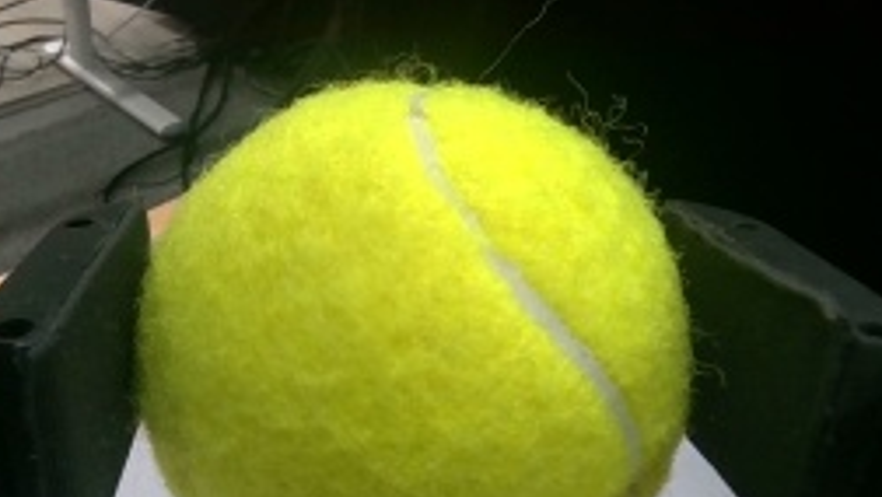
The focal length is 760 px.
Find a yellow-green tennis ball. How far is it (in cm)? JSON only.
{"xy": [411, 337], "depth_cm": 7.7}
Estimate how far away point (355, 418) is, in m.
0.08
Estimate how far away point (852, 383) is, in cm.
7.7
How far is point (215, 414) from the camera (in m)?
0.09
